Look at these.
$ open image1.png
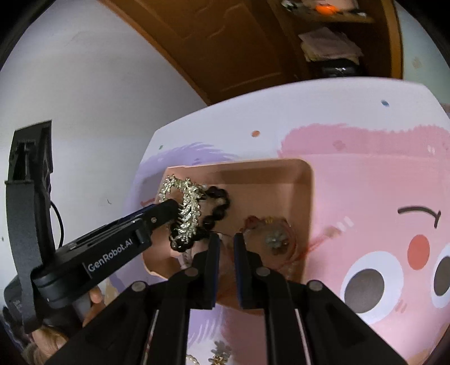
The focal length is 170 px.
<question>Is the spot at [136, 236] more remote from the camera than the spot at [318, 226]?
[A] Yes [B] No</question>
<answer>[B] No</answer>
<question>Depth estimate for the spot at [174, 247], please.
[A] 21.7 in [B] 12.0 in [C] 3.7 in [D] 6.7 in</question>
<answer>[D] 6.7 in</answer>
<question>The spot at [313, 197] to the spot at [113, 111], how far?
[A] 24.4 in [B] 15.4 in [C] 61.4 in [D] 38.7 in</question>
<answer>[D] 38.7 in</answer>
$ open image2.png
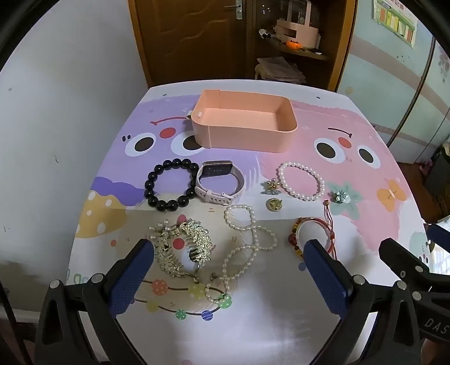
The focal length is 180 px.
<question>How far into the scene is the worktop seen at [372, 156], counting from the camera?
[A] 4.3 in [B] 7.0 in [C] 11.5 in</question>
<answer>[C] 11.5 in</answer>
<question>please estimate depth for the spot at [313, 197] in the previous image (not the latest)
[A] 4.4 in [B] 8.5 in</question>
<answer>[A] 4.4 in</answer>
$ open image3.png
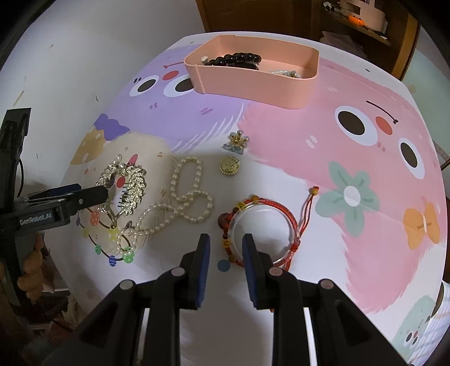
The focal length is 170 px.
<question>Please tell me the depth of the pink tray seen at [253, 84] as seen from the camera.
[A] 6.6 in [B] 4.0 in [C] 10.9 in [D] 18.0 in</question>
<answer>[A] 6.6 in</answer>
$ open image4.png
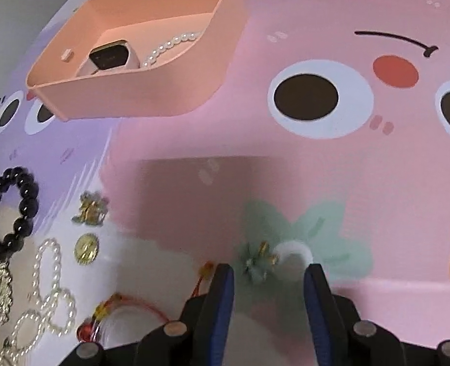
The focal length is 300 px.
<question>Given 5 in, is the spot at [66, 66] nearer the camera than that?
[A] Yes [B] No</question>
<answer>[B] No</answer>
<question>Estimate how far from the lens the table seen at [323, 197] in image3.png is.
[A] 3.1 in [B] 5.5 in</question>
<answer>[B] 5.5 in</answer>
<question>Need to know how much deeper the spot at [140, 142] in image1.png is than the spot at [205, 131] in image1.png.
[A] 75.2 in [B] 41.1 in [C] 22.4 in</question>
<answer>[C] 22.4 in</answer>
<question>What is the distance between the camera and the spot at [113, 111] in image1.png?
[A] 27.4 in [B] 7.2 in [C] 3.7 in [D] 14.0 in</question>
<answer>[A] 27.4 in</answer>
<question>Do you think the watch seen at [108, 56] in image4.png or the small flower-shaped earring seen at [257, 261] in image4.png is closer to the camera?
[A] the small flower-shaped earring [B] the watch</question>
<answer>[A] the small flower-shaped earring</answer>
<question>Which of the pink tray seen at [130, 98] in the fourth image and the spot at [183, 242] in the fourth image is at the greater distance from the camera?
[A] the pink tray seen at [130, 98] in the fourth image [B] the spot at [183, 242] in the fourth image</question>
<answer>[A] the pink tray seen at [130, 98] in the fourth image</answer>
